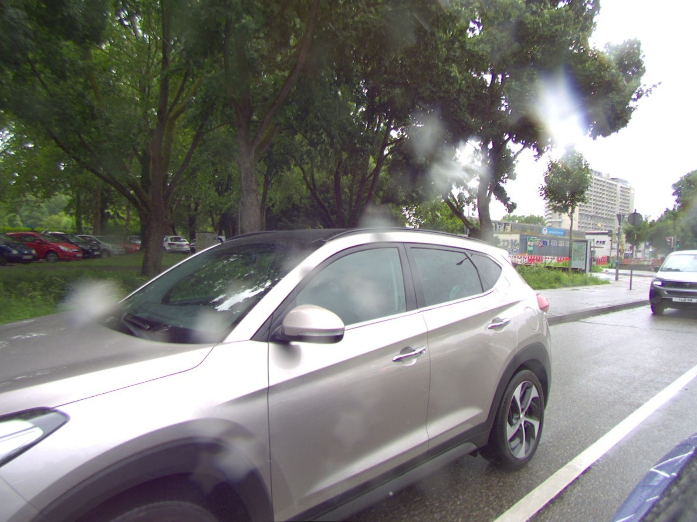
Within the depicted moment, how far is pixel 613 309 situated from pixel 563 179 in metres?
10.6

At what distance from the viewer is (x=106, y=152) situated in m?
17.2

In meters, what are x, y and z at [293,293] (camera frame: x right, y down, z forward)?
(-0.44, 0.25, 3.41)

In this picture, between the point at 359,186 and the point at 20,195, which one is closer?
the point at 359,186

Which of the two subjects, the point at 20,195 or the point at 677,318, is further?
the point at 20,195

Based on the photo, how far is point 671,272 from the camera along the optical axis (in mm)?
12724

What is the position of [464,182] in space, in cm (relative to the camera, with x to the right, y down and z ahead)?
(553, -364, 2121)

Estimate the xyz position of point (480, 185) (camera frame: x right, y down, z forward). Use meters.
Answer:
(4.94, -2.77, 16.71)

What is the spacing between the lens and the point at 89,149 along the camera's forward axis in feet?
51.7

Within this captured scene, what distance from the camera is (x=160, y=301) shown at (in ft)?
9.17

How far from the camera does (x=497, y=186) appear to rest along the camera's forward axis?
19.0 meters

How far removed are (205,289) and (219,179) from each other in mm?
53793

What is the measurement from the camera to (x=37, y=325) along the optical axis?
251 inches

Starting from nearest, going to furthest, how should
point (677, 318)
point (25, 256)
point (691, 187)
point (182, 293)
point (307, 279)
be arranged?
point (182, 293), point (307, 279), point (677, 318), point (25, 256), point (691, 187)

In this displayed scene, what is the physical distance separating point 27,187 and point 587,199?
137 feet

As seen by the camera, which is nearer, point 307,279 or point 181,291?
point 181,291

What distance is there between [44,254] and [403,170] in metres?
17.6

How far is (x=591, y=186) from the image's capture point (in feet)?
73.1

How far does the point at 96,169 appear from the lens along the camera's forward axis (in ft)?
51.5

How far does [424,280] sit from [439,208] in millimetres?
23506

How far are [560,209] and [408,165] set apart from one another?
1288 cm

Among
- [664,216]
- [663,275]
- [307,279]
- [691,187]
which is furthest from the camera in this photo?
[664,216]

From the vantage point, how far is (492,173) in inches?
655
